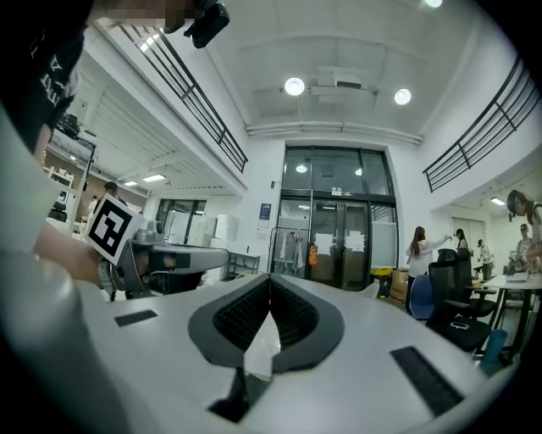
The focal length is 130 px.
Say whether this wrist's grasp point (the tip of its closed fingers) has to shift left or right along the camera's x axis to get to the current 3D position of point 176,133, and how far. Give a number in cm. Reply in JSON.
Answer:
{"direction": "left", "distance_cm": 143.6}

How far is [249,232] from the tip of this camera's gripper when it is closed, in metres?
3.398

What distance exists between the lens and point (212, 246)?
3.062 meters

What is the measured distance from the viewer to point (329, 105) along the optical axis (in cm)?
334.9

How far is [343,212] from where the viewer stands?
3273 mm

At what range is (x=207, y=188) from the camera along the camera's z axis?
13.541 ft

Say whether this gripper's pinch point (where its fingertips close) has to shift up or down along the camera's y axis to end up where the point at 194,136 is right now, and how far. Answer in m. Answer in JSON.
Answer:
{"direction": "up", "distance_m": 1.389}

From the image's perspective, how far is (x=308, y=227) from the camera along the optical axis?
3.382 m

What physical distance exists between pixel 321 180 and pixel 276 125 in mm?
2294

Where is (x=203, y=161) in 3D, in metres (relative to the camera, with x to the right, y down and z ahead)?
(-1.289, -0.981, 2.160)

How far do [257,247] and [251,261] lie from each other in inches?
15.78

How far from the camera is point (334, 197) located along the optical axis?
3.369 metres

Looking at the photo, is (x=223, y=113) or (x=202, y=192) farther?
(x=202, y=192)

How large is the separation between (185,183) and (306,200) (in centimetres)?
406.2

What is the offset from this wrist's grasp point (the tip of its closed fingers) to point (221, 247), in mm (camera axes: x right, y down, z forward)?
(-1247, 787, 2902)

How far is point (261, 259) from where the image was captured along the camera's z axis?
10.371 ft

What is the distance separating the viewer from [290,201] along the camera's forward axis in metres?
3.739

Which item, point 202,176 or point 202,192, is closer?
point 202,176

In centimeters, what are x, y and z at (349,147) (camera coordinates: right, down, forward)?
(266.6, -225.3, 373.9)

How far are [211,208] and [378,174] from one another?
558.9cm

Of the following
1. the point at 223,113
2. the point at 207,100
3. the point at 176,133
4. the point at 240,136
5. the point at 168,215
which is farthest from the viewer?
the point at 168,215

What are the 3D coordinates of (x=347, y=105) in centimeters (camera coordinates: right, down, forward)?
(252.7, -359.8, 314.0)

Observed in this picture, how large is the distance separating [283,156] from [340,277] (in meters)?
3.860

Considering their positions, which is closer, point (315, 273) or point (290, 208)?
point (315, 273)

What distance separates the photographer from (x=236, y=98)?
2.989 m

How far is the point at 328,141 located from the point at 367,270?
4035mm

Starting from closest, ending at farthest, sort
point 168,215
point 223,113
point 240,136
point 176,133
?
point 176,133 → point 223,113 → point 240,136 → point 168,215
